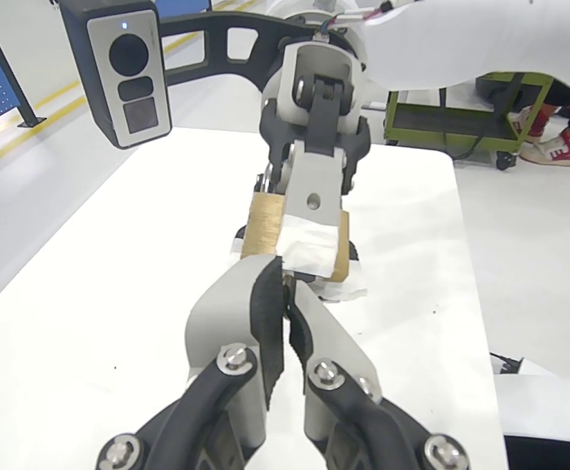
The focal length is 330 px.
(1) Determine the distance from pixel column 153, row 241 to pixel column 499, row 351. Give it in cm.
Solution: 104.5 centimeters.
(2) I need to know if pixel column 445, row 372 is closer than 42 centimeters to the camera.
Solution: Yes.
(3) Pixel column 265, row 201 to pixel column 445, row 372, how far? Give it in cm.
Solution: 29.1 centimeters.
(4) Find the depth of pixel column 178, row 363. Give it in cm.
Solution: 33.2 centimeters.
(5) Is pixel column 512, row 414 nearer the camera than pixel column 265, row 201, or is it the reverse?
Solution: Pixel column 265, row 201.
(6) Depth to pixel column 409, row 307, please. Give it in cm.
Solution: 38.0 centimeters.
(7) Need depth of pixel column 499, row 351 from the camera. Give it in cm.
Solution: 96.2 centimeters.
(8) what is distance of pixel column 153, row 241 to the camera
Give it in cm.
Solution: 47.4 centimeters.
